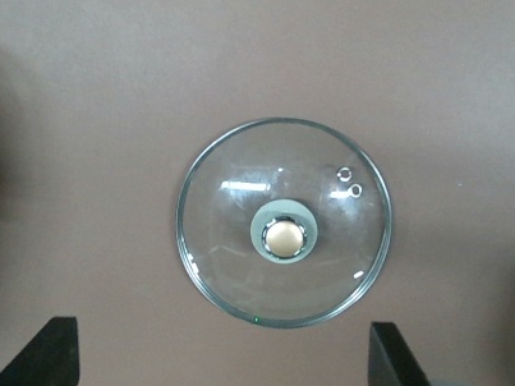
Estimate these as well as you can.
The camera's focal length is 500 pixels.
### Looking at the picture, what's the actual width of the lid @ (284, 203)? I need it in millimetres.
Approximately 240 millimetres.

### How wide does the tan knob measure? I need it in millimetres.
Around 41 millimetres across.

